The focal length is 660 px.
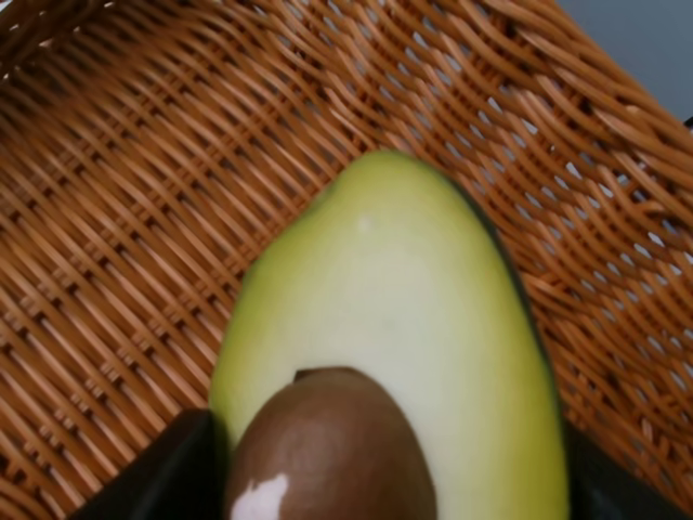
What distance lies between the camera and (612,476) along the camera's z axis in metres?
0.092

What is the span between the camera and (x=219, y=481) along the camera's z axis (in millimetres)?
110

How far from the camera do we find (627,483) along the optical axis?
90 mm

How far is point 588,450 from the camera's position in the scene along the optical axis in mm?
99

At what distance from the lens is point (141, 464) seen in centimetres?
9.6

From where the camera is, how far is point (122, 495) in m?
0.088

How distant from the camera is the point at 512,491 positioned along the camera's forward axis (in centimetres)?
8.9

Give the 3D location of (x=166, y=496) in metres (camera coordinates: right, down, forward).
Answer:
(-0.025, 0.032, 0.090)

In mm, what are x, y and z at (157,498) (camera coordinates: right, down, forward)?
(-25, 31, 88)

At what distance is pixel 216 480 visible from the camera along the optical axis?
4.42 inches

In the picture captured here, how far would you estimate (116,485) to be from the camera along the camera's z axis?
9.0cm

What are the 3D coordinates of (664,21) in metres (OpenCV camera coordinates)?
(0.131, -0.100, 0.277)
